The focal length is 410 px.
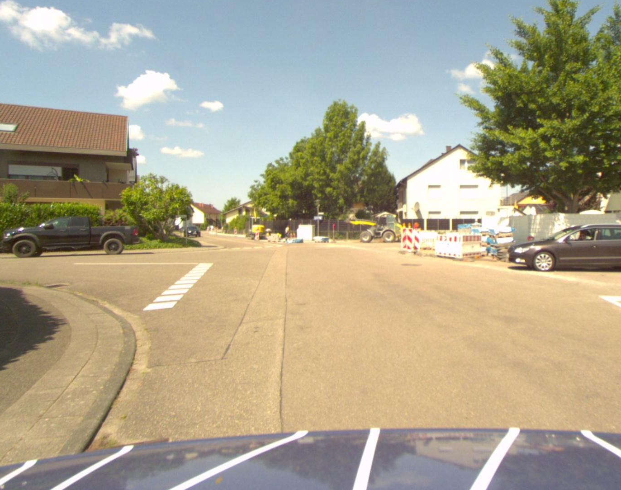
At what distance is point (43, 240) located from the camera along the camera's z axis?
22316mm

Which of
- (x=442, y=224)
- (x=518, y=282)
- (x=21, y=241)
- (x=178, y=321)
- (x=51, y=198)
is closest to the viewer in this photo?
(x=178, y=321)

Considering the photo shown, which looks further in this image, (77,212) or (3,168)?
(3,168)

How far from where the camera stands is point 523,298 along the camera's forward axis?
324 inches

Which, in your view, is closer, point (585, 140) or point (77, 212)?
point (585, 140)

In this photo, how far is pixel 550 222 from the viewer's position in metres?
15.9

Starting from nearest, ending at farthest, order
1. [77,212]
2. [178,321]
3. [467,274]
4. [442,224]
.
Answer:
[178,321] < [467,274] < [77,212] < [442,224]

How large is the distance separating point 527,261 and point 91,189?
29.2m

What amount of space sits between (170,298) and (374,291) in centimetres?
459

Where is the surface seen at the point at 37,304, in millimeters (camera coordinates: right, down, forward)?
(-5605, 1230, 9878)

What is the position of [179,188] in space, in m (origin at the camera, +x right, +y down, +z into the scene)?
(-8.76, -4.01, 30.51)

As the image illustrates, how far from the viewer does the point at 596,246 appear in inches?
439

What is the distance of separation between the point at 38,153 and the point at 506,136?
31003 millimetres

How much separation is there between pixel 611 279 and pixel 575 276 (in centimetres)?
93

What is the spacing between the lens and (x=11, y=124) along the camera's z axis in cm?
3218

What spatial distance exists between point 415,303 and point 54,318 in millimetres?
6605

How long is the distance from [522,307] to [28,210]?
27176 mm

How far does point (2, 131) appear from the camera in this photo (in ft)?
102

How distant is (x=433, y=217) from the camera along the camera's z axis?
4187 cm

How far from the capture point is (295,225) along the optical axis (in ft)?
145

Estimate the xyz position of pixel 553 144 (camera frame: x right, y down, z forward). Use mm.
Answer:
(9077, -3704, 13850)

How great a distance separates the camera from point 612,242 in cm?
1179

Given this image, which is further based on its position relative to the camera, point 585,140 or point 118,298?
point 585,140
